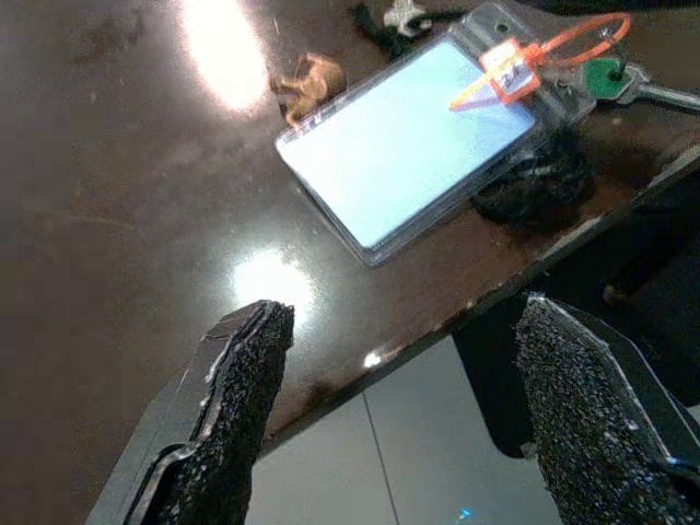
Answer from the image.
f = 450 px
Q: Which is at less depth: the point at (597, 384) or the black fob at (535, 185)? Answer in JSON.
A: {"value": "point at (597, 384)"}
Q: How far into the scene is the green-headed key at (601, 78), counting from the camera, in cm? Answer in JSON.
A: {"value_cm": 17.7}
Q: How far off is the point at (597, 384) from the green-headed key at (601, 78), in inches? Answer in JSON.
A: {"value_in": 5.9}
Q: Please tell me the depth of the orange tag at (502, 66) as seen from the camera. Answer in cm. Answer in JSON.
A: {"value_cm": 17.6}
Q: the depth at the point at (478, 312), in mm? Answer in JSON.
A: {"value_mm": 163}
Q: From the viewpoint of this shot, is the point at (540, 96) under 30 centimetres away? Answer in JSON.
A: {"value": true}
